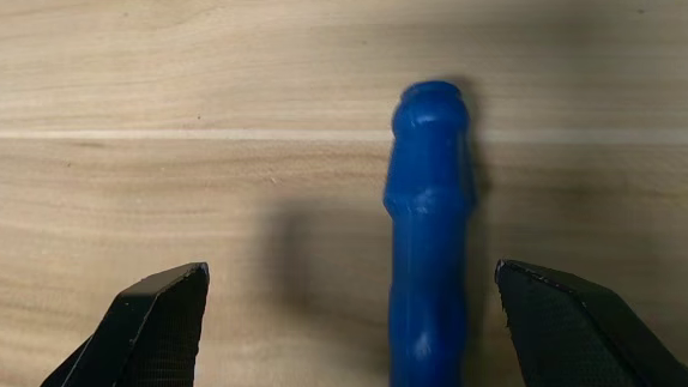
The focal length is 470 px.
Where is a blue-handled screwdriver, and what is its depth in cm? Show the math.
Position in the image: (429, 270)
Endpoints: (389, 300), (466, 301)
Span in pixels = sqrt((466 - 389)**2 + (301 - 300)**2) = 77 px
Real span ~ 1.7 cm
Distance from the camera = focal length * real span / span in pixels = 470 * 1.7 / 77 = 10.4 cm
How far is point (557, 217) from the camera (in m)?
0.12
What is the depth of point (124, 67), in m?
0.17
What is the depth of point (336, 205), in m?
0.13
